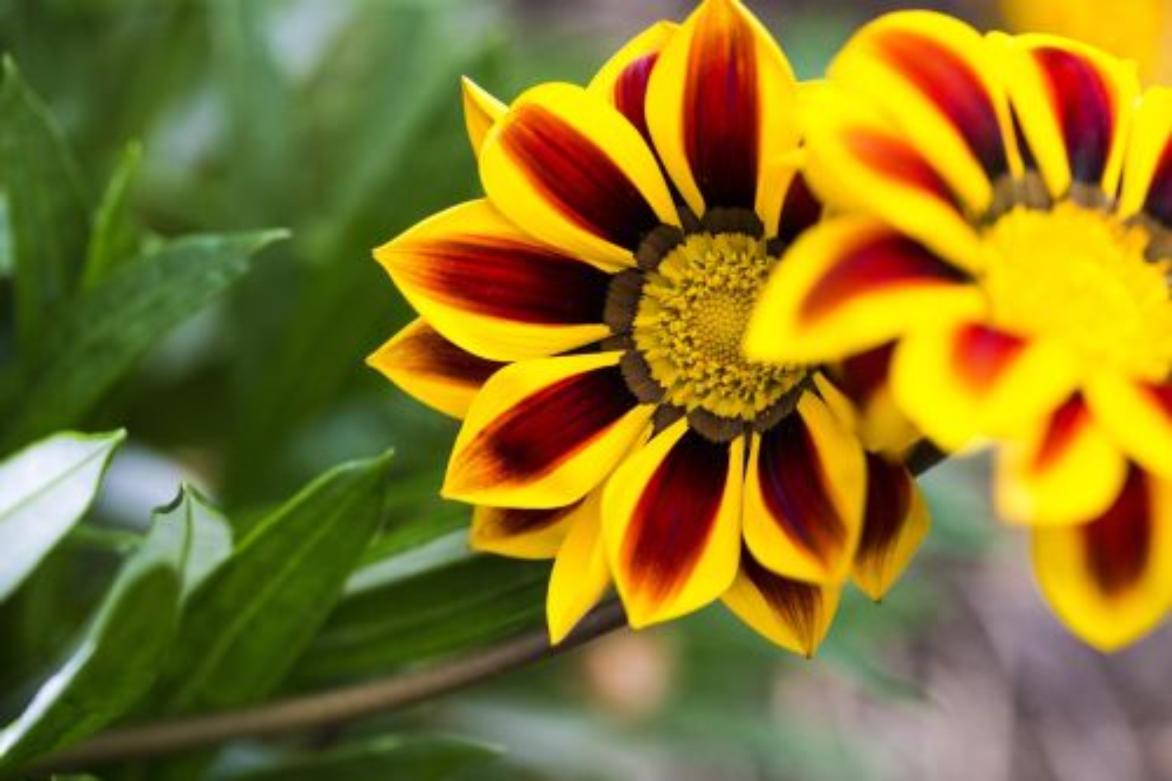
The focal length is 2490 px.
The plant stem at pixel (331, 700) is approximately four millimetres in width.
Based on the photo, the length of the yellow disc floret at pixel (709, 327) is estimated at twenty millimetres.
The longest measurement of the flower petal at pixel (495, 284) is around twenty-six millimetres.
